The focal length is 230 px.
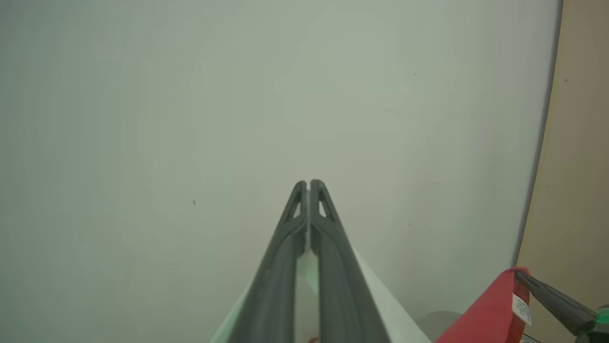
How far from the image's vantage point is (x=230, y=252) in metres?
0.430

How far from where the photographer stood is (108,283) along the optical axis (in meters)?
0.339

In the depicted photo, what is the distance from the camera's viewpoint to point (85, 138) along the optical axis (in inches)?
12.52

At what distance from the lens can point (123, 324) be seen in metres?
0.354

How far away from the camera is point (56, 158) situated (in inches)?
11.62

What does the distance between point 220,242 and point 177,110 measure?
23.7 centimetres

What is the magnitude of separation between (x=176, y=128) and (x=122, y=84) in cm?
9.8

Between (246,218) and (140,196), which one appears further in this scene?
(246,218)

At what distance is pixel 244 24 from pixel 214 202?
1.020 feet

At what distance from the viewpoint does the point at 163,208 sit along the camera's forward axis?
36.8cm

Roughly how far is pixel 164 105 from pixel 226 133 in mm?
103

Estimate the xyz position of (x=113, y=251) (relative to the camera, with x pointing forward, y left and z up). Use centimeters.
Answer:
(33.9, 29.0, -10.8)

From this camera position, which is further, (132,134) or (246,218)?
(246,218)

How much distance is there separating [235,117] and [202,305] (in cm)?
34.5

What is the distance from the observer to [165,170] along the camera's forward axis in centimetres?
36.3

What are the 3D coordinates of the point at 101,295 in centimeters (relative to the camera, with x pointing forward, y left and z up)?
(33.5, 30.9, -17.4)

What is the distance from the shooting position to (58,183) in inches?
11.75

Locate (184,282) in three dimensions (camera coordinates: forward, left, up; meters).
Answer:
(0.396, 0.209, -0.176)

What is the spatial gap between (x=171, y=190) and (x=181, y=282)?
0.162 meters

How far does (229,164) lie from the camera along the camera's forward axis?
0.414 m
